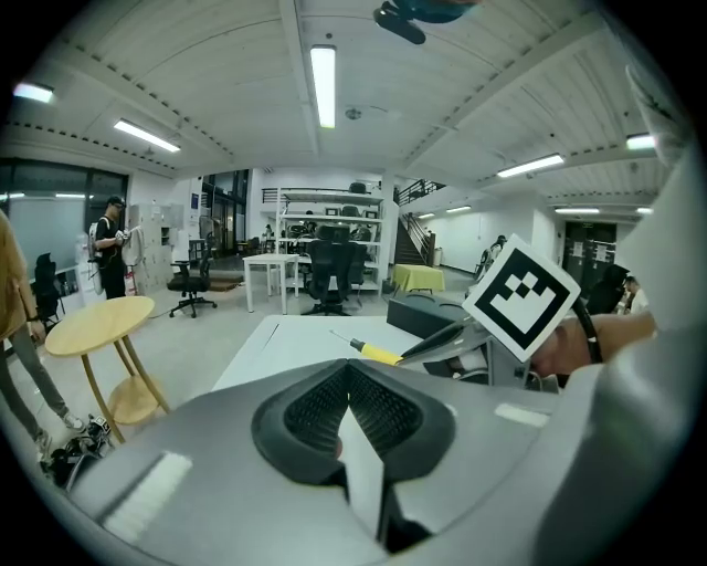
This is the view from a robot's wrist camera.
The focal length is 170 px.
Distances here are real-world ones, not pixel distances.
Straight-line distance, the point at column 299, row 269 to the point at column 379, row 132: 2.90 m.
From the camera's viewpoint, the closer of the point at column 414, row 299 and the point at column 463, row 324 is the point at column 463, row 324.
Looking through the camera, the point at column 299, row 269 is about 3.34 m away.
